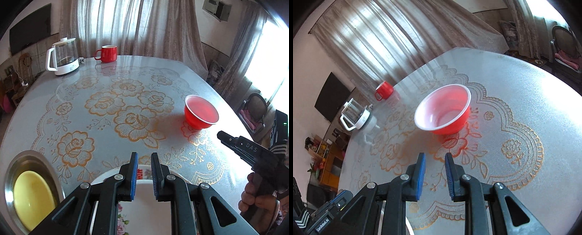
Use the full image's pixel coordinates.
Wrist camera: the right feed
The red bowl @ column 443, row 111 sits twenty-five centimetres from the camera.
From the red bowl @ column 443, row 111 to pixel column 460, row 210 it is twenty centimetres.
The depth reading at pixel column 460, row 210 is twelve centimetres.
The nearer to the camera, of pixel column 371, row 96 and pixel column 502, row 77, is pixel column 502, row 77.
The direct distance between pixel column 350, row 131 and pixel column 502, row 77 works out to two hundred fifty-seven centimetres.
